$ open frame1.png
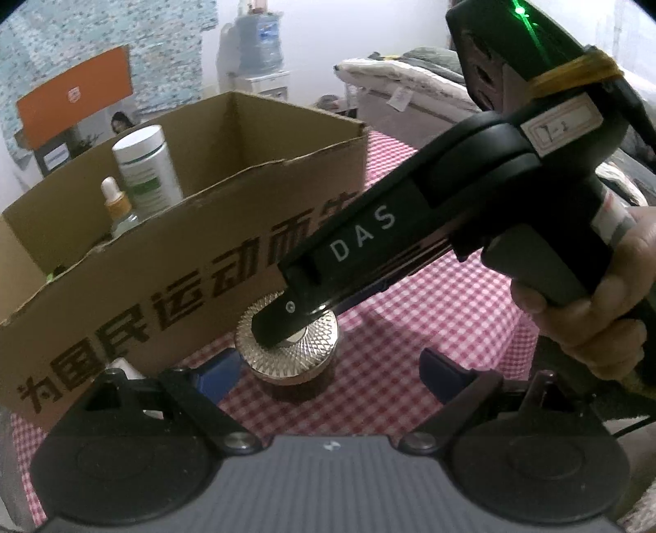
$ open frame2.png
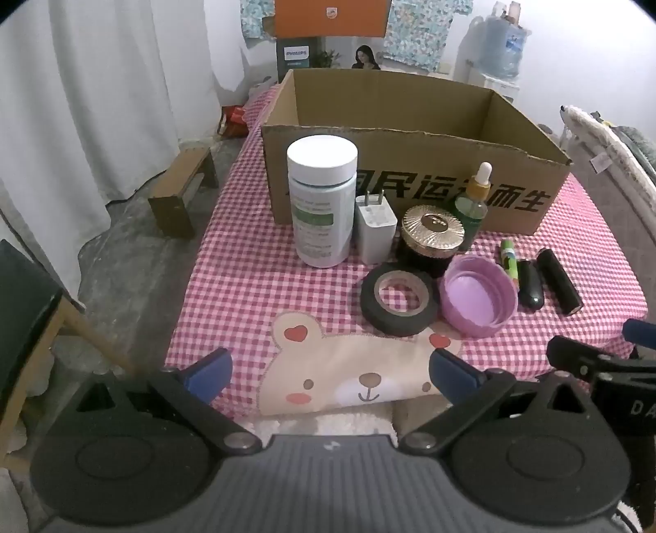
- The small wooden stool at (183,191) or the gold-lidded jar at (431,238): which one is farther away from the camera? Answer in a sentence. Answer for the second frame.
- Between the small wooden stool at (183,191) and the gold-lidded jar at (431,238), the one lying at greater depth is the small wooden stool.
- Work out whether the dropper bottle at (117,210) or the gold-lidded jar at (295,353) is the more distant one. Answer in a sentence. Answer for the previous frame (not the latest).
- Between the dropper bottle at (117,210) and the gold-lidded jar at (295,353), the object deeper in the scene is the dropper bottle.
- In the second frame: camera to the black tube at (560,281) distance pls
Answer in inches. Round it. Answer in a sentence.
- Measured from the camera, the black tube at (560,281) is 10 in away.
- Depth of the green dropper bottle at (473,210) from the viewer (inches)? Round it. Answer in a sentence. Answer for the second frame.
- The camera is separated from the green dropper bottle at (473,210) by 10 in.
